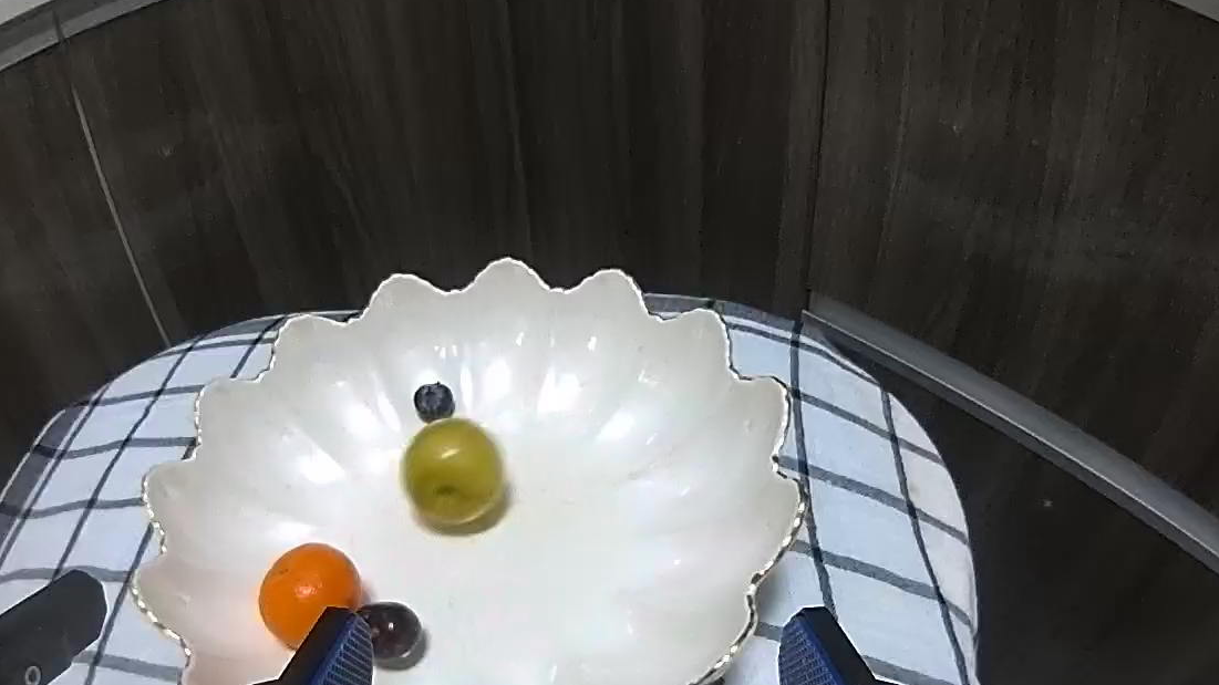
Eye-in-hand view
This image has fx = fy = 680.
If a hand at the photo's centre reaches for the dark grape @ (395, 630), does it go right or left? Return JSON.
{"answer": "left"}
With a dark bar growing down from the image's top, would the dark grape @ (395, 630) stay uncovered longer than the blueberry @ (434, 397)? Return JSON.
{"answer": "yes"}
